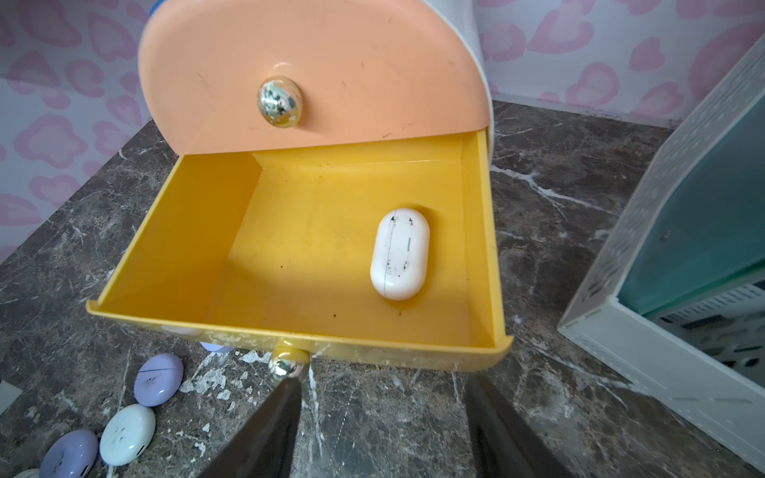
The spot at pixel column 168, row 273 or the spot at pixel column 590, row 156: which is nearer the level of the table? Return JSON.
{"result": "spot at pixel column 590, row 156"}
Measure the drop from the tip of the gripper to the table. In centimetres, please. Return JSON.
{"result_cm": 18.6}
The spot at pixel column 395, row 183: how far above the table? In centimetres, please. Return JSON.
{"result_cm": 10.2}
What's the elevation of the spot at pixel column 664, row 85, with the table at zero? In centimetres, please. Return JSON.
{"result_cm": 2.3}
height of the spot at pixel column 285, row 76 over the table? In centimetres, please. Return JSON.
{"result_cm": 21.9}
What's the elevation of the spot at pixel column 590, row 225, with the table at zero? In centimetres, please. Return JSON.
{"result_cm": 0.0}
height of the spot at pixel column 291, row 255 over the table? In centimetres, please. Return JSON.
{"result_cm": 10.2}
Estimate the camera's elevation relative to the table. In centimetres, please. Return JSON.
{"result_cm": 29.2}
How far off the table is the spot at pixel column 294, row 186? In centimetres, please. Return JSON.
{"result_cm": 10.2}
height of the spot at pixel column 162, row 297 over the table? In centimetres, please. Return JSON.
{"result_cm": 14.3}
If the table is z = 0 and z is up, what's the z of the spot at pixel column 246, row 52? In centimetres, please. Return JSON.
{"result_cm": 23.1}
